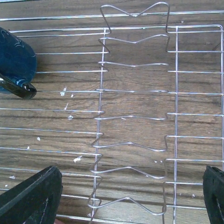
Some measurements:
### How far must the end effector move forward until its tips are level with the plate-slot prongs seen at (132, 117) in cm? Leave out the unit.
18.2

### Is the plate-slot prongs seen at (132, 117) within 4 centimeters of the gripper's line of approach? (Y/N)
N

